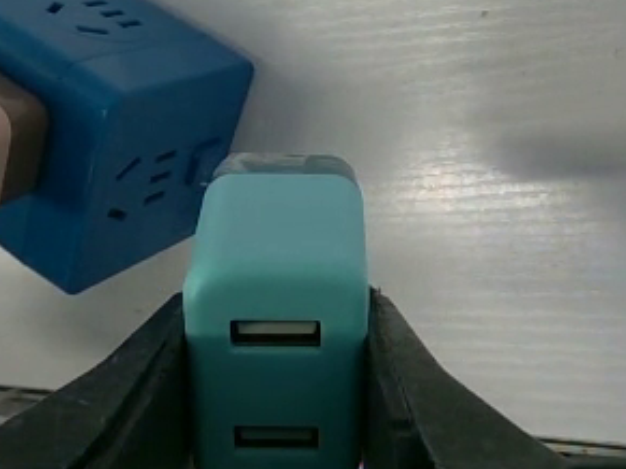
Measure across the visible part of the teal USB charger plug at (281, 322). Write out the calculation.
Actual span ≈ 2.5 cm
Endpoints: (185, 320), (366, 324)
Span in the image = √((366 - 185)² + (324 - 320)²) = 181 px
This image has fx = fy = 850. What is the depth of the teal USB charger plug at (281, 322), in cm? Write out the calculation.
Distance from the camera = focal length · actual span / span in the image = 850 · 2.5 / 181 = 11.7 cm
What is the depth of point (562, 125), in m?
0.196
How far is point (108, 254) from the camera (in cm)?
21.5
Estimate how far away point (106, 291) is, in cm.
29.2
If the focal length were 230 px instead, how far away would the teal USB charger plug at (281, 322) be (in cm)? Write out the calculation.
Distance from the camera = focal length · actual span / span in the image = 230 · 2.5 / 181 = 3.2 cm
